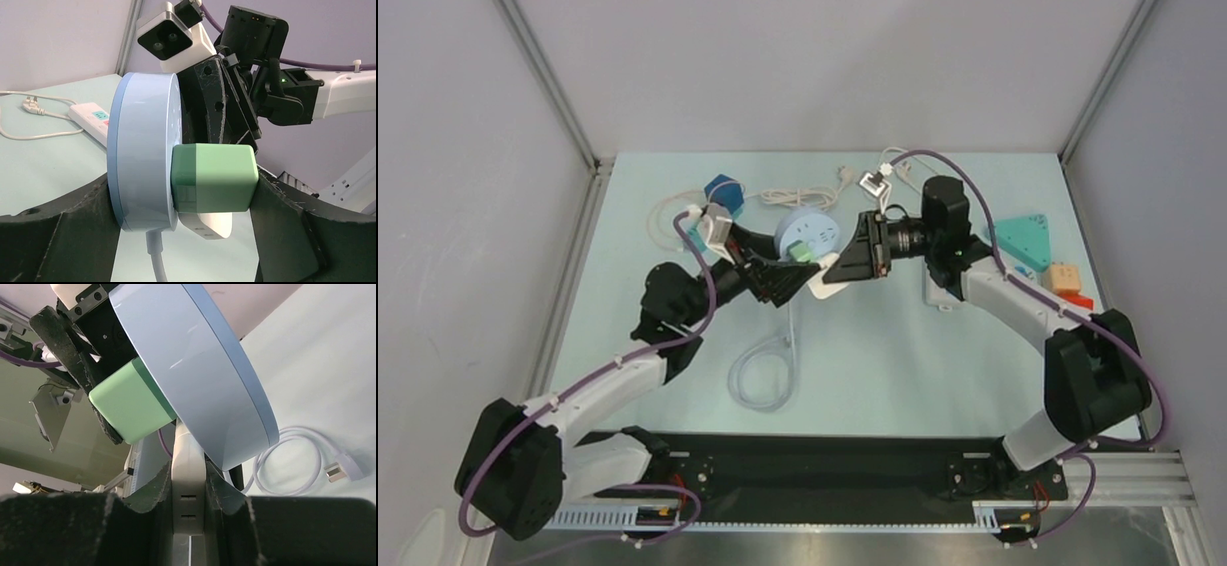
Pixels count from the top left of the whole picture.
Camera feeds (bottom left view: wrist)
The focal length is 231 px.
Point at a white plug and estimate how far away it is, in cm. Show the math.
Location: (188, 525)
Endpoints: (171, 477), (206, 477)
Span in the image = 206 - 171 = 35 px
Real span ≈ 1.7 cm
Distance = focal length * real span / span in the image = 231 * 1.7 / 35 = 11.2 cm
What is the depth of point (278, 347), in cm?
47.9
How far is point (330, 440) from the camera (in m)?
0.32
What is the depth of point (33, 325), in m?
0.18
